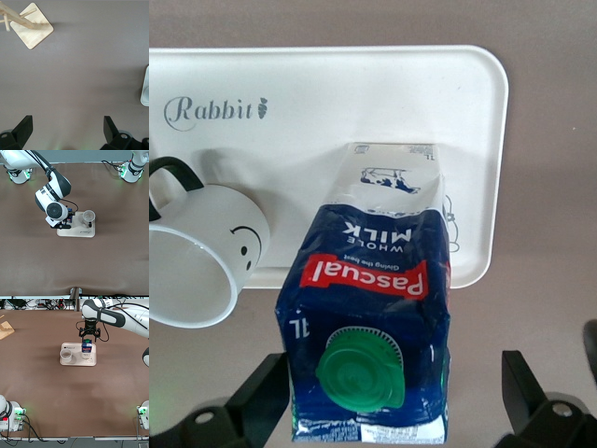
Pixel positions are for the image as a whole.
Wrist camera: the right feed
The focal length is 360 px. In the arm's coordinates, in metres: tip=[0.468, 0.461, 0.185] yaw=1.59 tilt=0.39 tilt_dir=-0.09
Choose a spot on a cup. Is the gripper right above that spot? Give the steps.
Cup: at (188, 262)
Going straight down, the gripper lands at: (395, 357)
Error right in the image ≈ -0.197 m
Error up in the image ≈ -0.047 m (measured parallel to the ground, though from here the point appears above the landing spot)
Image right, in the arm's axes = (cos(yaw), sin(yaw)) = (cos(1.59), sin(1.59)) = (-0.019, 1.000)
Image up, in the arm's axes = (-sin(yaw), cos(yaw)) = (-1.000, -0.019)
Move = error right × image right + error up × image up = -0.197 × (-0.019, 1.000) + (-0.047) × (-1.000, -0.019) = (0.051, -0.196) m
New position = tip + move = (0.468, 0.461) + (0.051, -0.196) = (0.519, 0.265) m
Length of the move = √(0.051² + (-0.196)²) = 0.203 m
Lined up (within 0.02 m)? 0.203 ≥ 0.02, so no
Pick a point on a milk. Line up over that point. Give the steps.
Milk: at (370, 318)
Going straight down, the gripper lands at: (395, 357)
Error right in the image ≈ -0.006 m
Error up in the image ≈ 0.035 m
Image right, in the arm's axes = (cos(yaw), sin(yaw)) = (cos(1.59), sin(1.59)) = (-0.019, 1.000)
Image up, in the arm's axes = (-sin(yaw), cos(yaw)) = (-1.000, -0.019)
Move = error right × image right + error up × image up = -0.006 × (-0.019, 1.000) + 0.035 × (-1.000, -0.019) = (-0.035, -0.007) m
New position = tip + move = (0.468, 0.461) + (-0.035, -0.007) = (0.433, 0.454) m
Length of the move = √((-0.035)² + (-0.007)²) = 0.036 m
Lined up already (within 0.02 m)? 0.036 ≥ 0.02, so no
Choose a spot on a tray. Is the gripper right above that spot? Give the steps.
Tray: at (332, 93)
Going straight down, the gripper lands at: (395, 357)
Error right in the image ≈ -0.061 m
Error up in the image ≈ 0.087 m
Image right, in the arm's axes = (cos(yaw), sin(yaw)) = (cos(1.59), sin(1.59)) = (-0.019, 1.000)
Image up, in the arm's axes = (-sin(yaw), cos(yaw)) = (-1.000, -0.019)
Move = error right × image right + error up × image up = -0.061 × (-0.019, 1.000) + 0.087 × (-1.000, -0.019) = (-0.086, -0.063) m
New position = tip + move = (0.468, 0.461) + (-0.086, -0.063) = (0.382, 0.398) m
Length of the move = √((-0.086)² + (-0.063)²) = 0.107 m
Lined up (within 0.02 m)? 0.107 ≥ 0.02, so no
